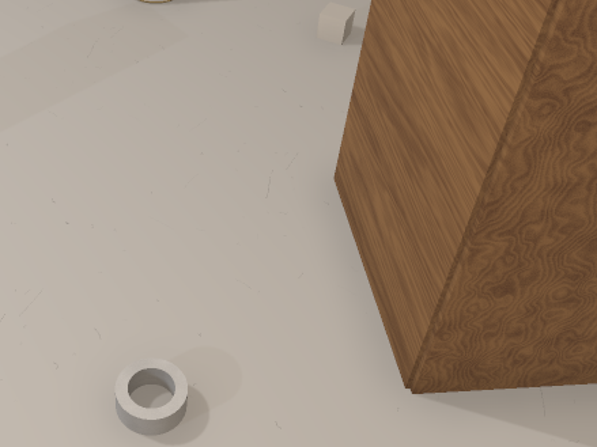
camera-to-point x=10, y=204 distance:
67.1 cm.
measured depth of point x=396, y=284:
60.2 cm.
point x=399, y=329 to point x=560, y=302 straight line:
11.2 cm.
